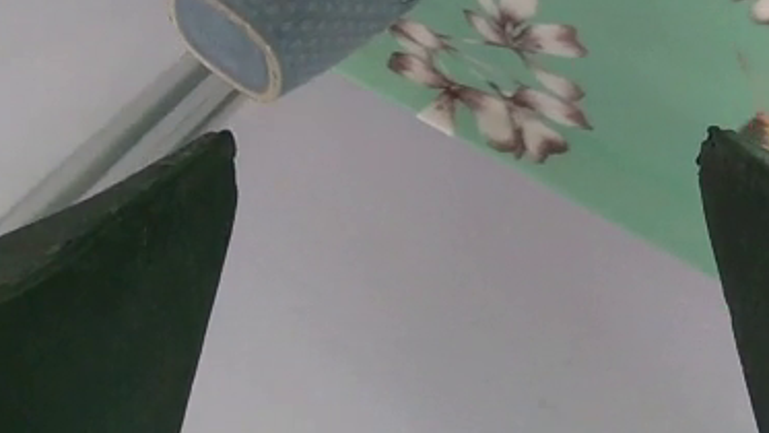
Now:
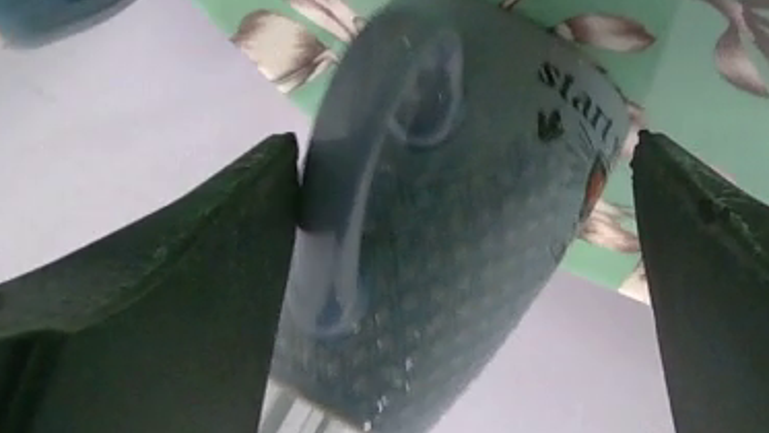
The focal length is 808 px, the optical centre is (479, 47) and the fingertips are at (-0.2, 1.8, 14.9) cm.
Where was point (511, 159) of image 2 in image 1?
out of view
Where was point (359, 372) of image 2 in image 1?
[274, 1]
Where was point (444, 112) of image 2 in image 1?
out of view
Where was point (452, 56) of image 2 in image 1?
out of view
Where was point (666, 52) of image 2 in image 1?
out of view
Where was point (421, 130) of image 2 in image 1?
out of view
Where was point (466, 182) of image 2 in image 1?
out of view
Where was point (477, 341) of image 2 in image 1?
[352, 18]
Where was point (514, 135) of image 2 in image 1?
out of view
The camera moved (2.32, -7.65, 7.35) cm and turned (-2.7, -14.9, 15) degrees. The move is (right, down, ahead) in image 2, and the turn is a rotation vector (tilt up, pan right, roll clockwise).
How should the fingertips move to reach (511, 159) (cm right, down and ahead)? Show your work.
Same point in image 1: out of view, so can't triangulate
Depth ≈ 16.0 cm
Right of the camera = (x - centre x) * depth / focal length = (511 - 479) * 16.0 / 808 = 0.6 cm
Down from the camera = (y - centre y) * depth / focal length = (159 - 47) * 16.0 / 808 = 2.2 cm
Offset = (right, down, depth) - fingertips = (0.6, 2.2, 16.0) - (-0.2, 1.8, 14.9) = (0.8, 0.4, 1.1) cm
Would closing now pinch that exact spot? maybe
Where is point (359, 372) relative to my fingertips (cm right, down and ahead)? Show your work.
Same point in image 1: (274, 1)
Lens distortion: small
Corrected for the turn = (274, 1) rotated by (2.7, 14.9, -15) degrees = (476, -9)
Disparity in y = -9 - 372 = -381 px
Pixels from centre = -9 - 47 = -56 px
Depth = (focal length * move down - pixels from centre * move ahead) / disparity = (808 * (-7.65) - (-56) * 7.35) / (-381) = (-6181.2 - (-411.6)) / (-381) = -5769.6 / (-381) = 15.1 cm
Right of the camera = (x - centre x) * depth / focal length = (359 - 479) * 15.1 / 808 = -2.2 cm
Down from the camera = (y - centre y) * depth / focal length = (372 - 47) * 15.1 / 808 = 6.1 cm
Offset = (right, down, depth) - fingertips = (-2.2, 6.1, 15.1) - (-0.2, 1.8, 14.9) = (-2.0, 4.3, 0.2) cm
Would closing now pinch that exact spot? no
